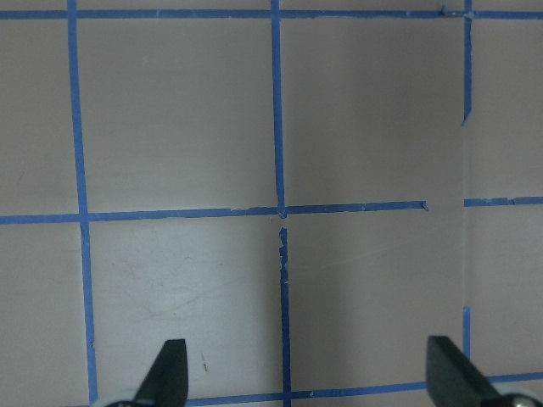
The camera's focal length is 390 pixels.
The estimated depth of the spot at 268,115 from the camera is 48.1 centimetres.
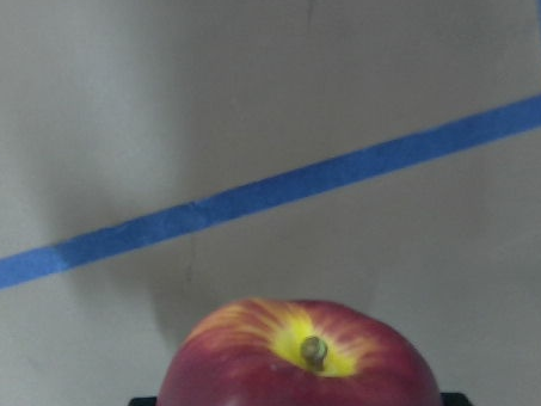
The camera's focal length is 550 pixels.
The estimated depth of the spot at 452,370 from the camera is 22.4 centimetres.
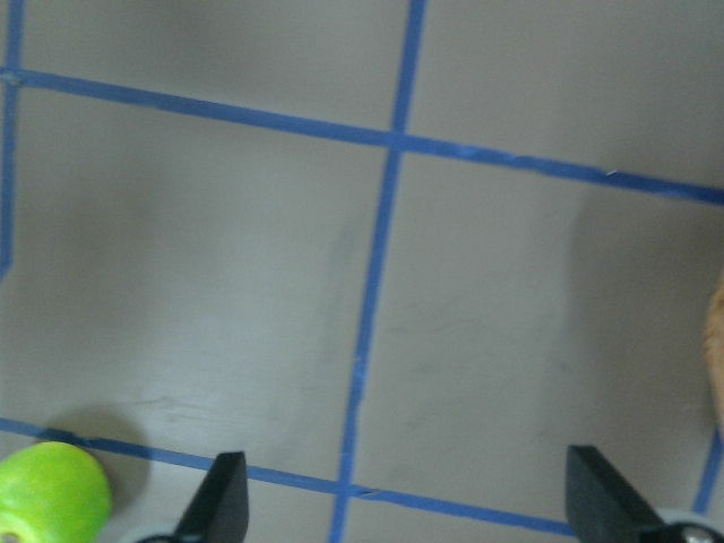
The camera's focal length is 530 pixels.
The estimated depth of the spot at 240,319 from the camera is 34.4 centimetres.
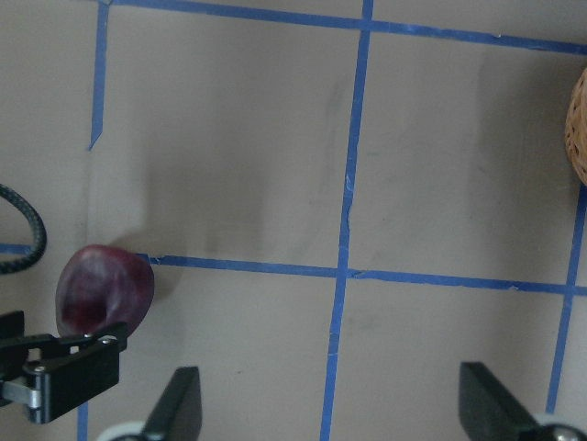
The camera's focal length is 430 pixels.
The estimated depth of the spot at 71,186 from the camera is 40.3 centimetres.
